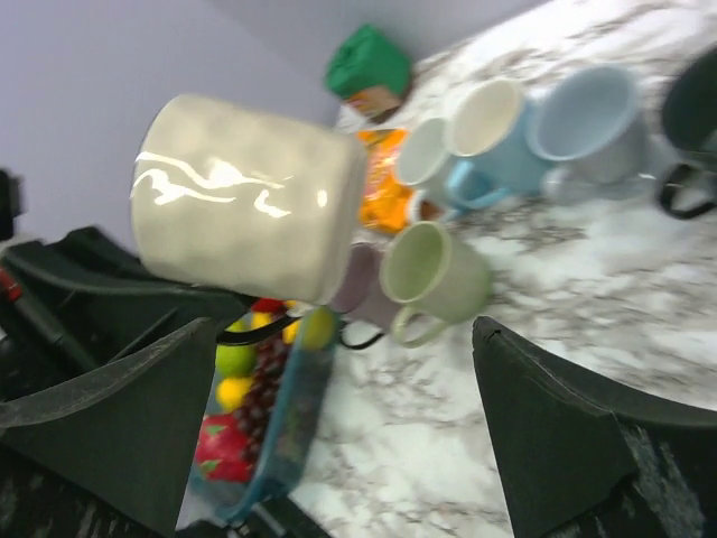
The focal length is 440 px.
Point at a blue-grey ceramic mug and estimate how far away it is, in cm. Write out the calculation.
Location: (588, 128)
Edge pixels: (573, 74), (599, 189)
Size in the image = sqrt((599 - 573)^2 + (189 - 74)^2) = 118 px
Actual size: about 9.8 cm
Distance from the camera = focal length * actual size / size in the image = 440 * 9.8 / 118 = 36.5 cm
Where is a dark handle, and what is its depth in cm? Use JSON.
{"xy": [680, 176], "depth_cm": 29.0}
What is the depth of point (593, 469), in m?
0.07
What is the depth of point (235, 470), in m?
0.59
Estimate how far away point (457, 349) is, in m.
0.47
